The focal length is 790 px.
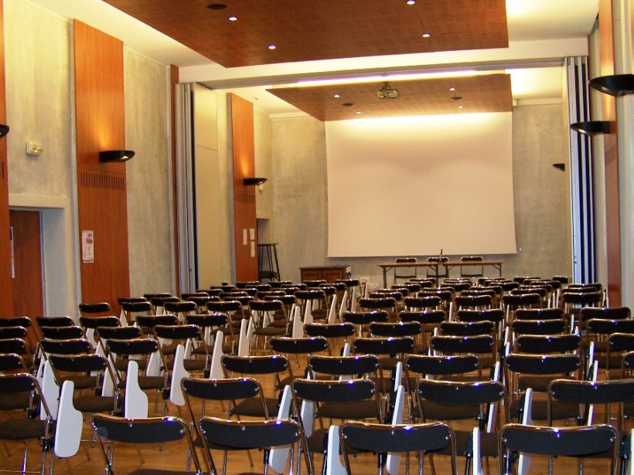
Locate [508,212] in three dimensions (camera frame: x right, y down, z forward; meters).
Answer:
(4.65, -0.62, 19.32)

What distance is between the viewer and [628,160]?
1006 cm

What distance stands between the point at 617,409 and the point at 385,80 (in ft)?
33.1

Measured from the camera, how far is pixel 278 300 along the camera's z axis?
9.72 meters

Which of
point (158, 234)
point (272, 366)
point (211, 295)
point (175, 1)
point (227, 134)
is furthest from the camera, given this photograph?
point (227, 134)

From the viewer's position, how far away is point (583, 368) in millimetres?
6363

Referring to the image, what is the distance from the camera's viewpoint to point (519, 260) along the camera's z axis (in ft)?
64.7

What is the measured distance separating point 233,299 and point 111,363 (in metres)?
3.77

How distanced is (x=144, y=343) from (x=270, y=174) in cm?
1568

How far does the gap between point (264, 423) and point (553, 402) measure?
2.48 m

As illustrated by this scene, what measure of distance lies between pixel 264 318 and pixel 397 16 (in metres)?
4.49

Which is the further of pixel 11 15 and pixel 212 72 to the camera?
pixel 212 72

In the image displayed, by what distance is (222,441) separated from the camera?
3515mm

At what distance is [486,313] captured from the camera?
7748 mm

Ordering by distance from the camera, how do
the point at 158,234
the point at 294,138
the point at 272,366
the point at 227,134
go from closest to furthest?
1. the point at 272,366
2. the point at 158,234
3. the point at 227,134
4. the point at 294,138

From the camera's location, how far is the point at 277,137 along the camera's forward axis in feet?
71.0

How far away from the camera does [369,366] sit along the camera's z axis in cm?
499

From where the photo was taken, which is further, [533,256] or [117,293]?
[533,256]

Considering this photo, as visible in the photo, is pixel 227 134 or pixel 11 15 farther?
pixel 227 134

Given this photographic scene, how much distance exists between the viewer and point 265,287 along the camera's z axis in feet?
42.2

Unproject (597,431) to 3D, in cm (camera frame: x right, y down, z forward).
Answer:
(111, 77, 312)

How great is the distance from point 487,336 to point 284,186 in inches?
640

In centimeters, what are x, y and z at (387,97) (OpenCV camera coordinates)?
(145, -288, 1636)
